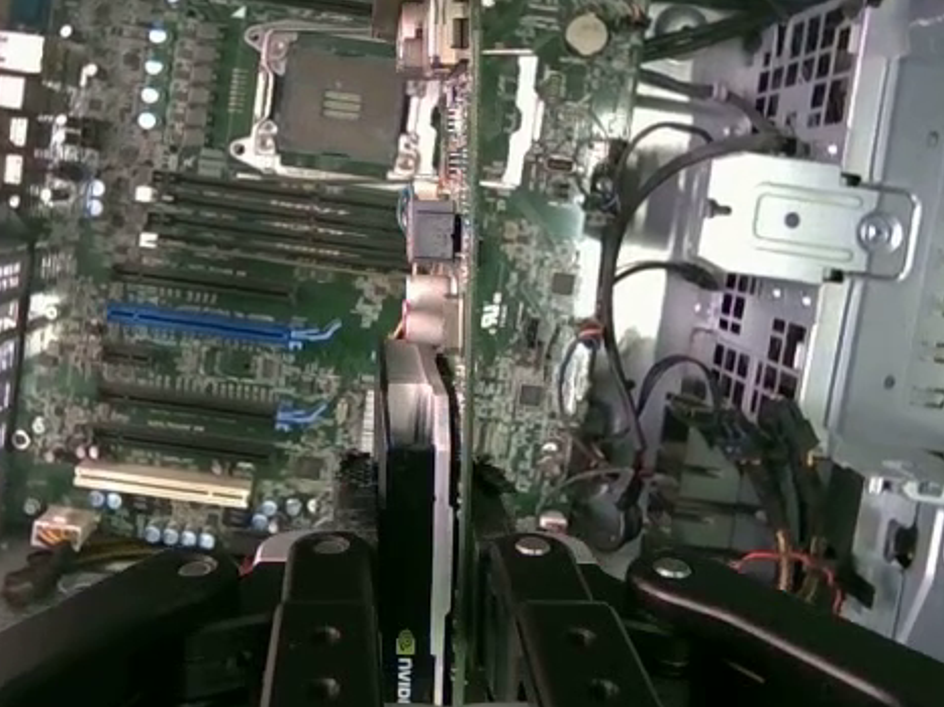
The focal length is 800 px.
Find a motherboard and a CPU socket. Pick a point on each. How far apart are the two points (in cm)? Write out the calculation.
Motherboard: pixel (231, 168), depth ≈ 39.1 cm
CPU socket: pixel (338, 118), depth ≈ 38.9 cm
Offset in the image plane ≈ 5.8 cm
Depth offset = 39.1 - 38.9 = 0.2 cm
Straight-line distance = sqrt(offset in the image plane^2 + depth offset^2) = sqrt(5.8^2 + 0.2^2) = 5.8 cm
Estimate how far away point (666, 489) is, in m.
0.35
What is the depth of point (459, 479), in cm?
12.9
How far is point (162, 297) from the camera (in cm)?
39.5
